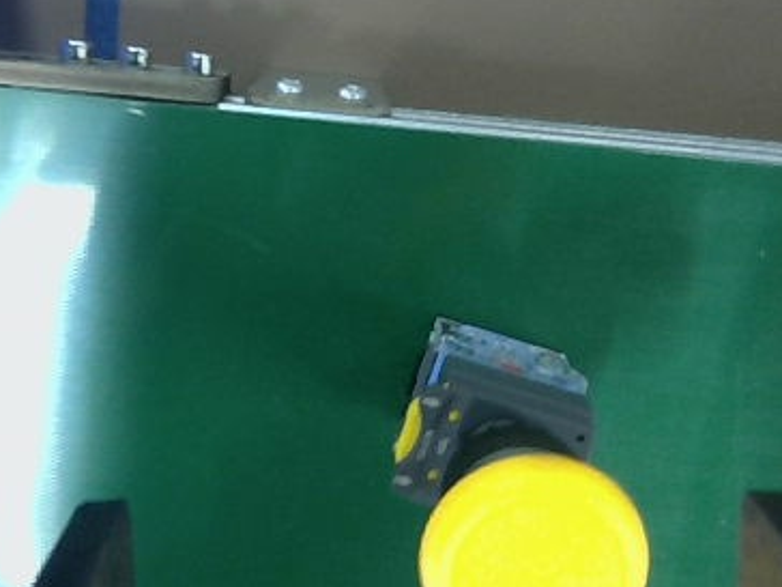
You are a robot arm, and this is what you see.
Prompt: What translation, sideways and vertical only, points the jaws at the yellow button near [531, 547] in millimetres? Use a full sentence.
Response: The alignment correction needed for the yellow button near [531, 547] in the gripper frame is 19 mm right and 11 mm down.

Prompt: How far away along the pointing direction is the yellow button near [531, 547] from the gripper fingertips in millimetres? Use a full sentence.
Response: Ignoring sideways offset, the yellow button near [531, 547] is ahead of the fingertips along the gripper's pointing direction by 12 mm.

